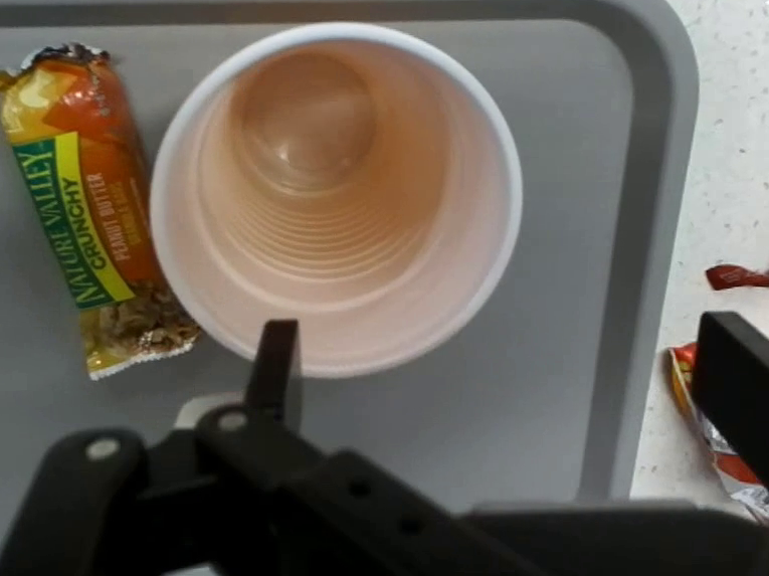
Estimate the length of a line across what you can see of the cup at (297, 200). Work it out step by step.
Actual size ≈ 9.0 cm
Endpoints: (153, 200), (521, 200)
Apparent size = 521 - 153 = 368 px
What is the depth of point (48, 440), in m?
0.33
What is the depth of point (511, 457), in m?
0.37
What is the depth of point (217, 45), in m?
0.28
